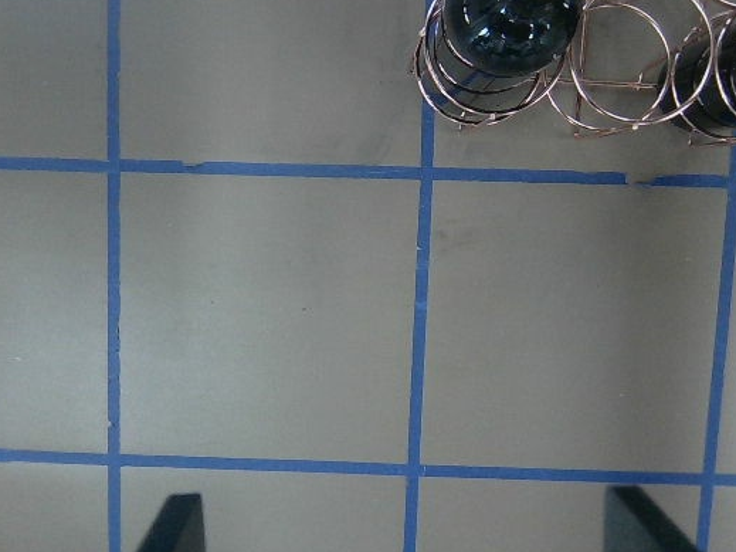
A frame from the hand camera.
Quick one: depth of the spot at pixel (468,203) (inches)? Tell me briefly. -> Around 20.1 inches.
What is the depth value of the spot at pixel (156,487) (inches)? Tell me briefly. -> About 21.3 inches from the camera.
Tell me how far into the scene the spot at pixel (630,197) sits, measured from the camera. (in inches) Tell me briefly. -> It's roughly 20.1 inches from the lens.
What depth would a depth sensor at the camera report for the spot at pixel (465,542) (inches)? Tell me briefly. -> The camera is 21.5 inches from the spot at pixel (465,542).
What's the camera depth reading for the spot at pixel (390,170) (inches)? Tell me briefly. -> Roughly 20.0 inches from the viewpoint.
